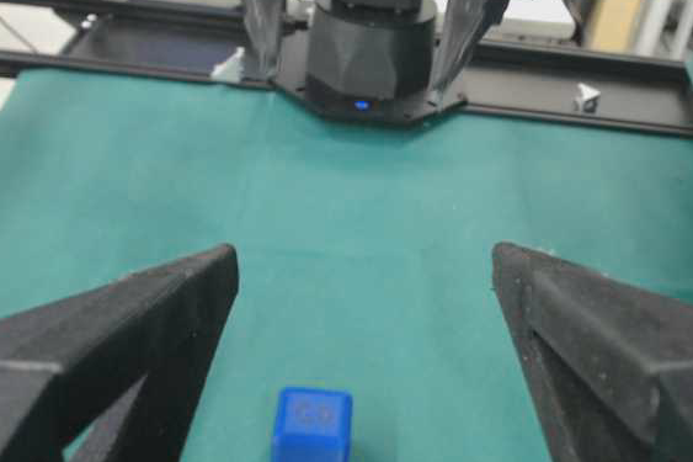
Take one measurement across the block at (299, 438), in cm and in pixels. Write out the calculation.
Real size ≈ 3.7 cm
Edges: (272, 437), (350, 442)
Size in the image = √((350 - 272)² + (442 - 437)²) = 78 px
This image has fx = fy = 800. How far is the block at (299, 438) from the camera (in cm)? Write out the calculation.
Depth = focal length × real size / size in the image = 800 × 3.7 / 78 = 37.9 cm
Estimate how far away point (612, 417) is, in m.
0.122
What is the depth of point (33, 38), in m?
0.729
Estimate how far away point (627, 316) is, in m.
0.105
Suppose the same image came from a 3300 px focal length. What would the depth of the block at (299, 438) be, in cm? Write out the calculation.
Depth = focal length × real size / size in the image = 3300 × 3.7 / 78 = 156.5 cm
